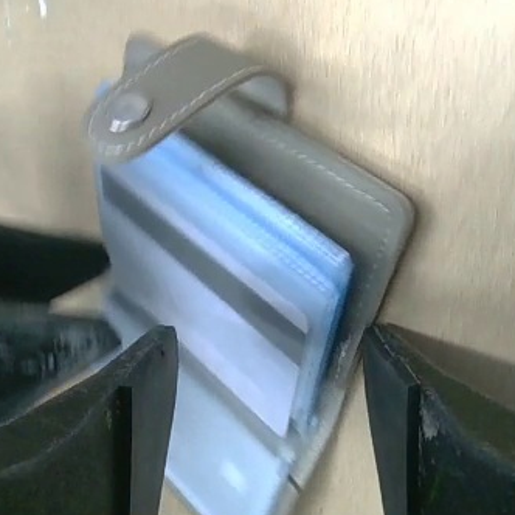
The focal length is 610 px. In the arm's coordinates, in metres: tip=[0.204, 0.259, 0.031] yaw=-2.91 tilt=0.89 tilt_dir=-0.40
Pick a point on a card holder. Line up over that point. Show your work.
Card holder: pixel (279, 248)
Going straight down, the gripper lands at: (283, 329)
Offset right in the image ~ 0.000 m
Offset up in the image ~ 0.023 m
Image right, in the arm's axes = (cos(yaw), sin(yaw)) = (cos(-2.91), sin(-2.91)) = (-0.973, -0.230)
Image up, in the arm's axes = (-sin(yaw), cos(yaw)) = (0.230, -0.973)
Move = offset right * image right + offset up * image up = 0.000 * (-0.973, -0.230) + 0.023 * (0.230, -0.973) = (0.005, -0.022) m
New position = tip + move = (0.204, 0.259) + (0.005, -0.022) = (0.209, 0.237) m
Distance to move = sqrt(0.005**2 + (-0.022)**2) = 0.023 m
Lined up before the move (within 0.02 m)? 0.023 >= 0.02, so no
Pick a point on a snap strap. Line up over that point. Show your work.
Snap strap: pixel (171, 101)
Going straight down, the gripper lands at: (283, 329)
Offset right in the image ~ -0.016 m
Offset up in the image ~ 0.056 m
Image right, in the arm's axes = (cos(yaw), sin(yaw)) = (cos(-2.91), sin(-2.91)) = (-0.973, -0.230)
Image up, in the arm's axes = (-sin(yaw), cos(yaw)) = (0.230, -0.973)
Move = offset right * image right + offset up * image up = -0.016 * (-0.973, -0.230) + 0.056 * (0.230, -0.973) = (0.028, -0.051) m
New position = tip + move = (0.204, 0.259) + (0.028, -0.051) = (0.232, 0.208) m
Distance to move = sqrt(0.028**2 + (-0.051)**2) = 0.058 m
Lined up before the move (within 0.02 m)? 0.058 >= 0.02, so no
